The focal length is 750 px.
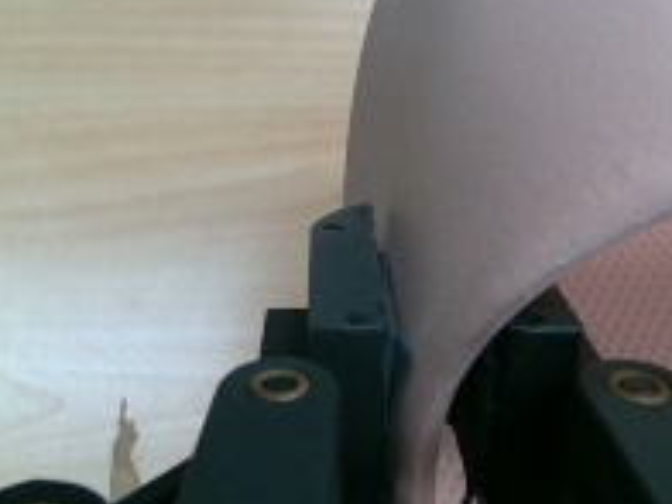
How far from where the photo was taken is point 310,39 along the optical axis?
0.299 metres

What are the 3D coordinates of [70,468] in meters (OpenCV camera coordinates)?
(-0.084, 0.068, 0.233)

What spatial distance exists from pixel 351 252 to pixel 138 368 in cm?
17.0

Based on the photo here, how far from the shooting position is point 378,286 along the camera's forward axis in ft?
0.290

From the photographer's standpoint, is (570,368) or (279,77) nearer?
(570,368)

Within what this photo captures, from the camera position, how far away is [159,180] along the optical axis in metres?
0.269

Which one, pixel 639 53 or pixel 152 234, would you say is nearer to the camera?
pixel 639 53

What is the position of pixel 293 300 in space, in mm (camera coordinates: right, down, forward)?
(-15, 17, 264)

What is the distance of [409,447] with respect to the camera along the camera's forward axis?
8.2cm

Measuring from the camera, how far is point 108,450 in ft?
0.778

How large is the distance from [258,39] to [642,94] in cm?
24.3

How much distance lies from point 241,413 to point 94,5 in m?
0.256

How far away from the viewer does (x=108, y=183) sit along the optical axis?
0.869 feet

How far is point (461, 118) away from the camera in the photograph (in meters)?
0.085

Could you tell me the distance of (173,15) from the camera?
0.956 feet

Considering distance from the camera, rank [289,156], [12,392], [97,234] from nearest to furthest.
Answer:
[12,392] < [97,234] < [289,156]

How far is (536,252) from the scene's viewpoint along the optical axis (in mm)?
72

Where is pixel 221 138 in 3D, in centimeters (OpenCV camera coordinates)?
(-4.3, -4.2, 27.8)

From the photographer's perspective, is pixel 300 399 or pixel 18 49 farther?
pixel 18 49

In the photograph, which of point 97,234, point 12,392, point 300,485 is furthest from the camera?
point 97,234

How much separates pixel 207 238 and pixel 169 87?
0.203 feet

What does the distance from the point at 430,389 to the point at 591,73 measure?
0.120 ft

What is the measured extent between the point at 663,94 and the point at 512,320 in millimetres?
27
